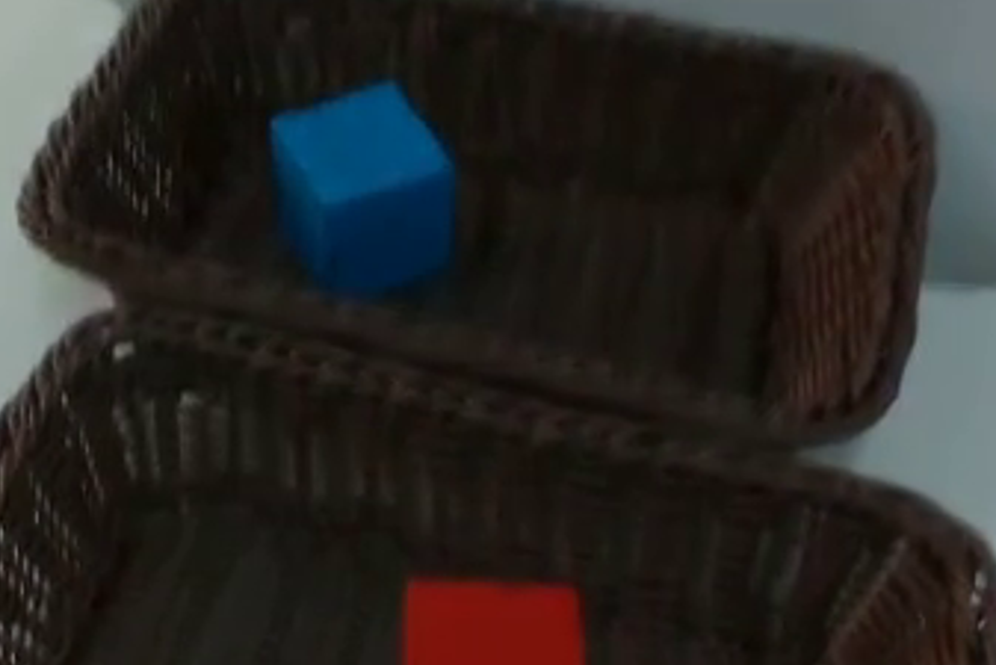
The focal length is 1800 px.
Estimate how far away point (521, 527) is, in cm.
55.7
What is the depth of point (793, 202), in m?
0.665
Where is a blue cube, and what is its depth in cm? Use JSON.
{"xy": [362, 172], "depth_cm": 61.2}
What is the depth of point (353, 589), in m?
0.562
